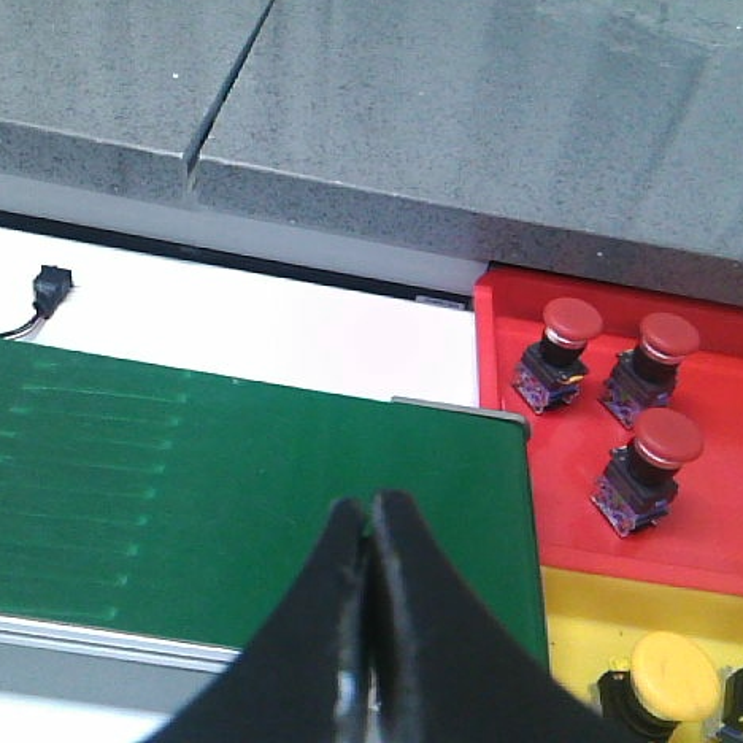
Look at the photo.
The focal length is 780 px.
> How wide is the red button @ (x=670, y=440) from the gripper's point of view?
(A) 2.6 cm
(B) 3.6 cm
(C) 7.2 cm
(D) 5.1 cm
(B)
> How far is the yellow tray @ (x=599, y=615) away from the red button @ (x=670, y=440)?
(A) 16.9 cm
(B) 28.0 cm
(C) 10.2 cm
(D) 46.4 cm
(C)
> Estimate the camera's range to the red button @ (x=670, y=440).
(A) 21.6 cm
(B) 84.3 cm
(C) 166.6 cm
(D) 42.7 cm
(D)
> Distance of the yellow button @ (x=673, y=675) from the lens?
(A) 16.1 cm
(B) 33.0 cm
(B)
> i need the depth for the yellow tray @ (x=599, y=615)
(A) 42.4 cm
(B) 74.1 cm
(A)
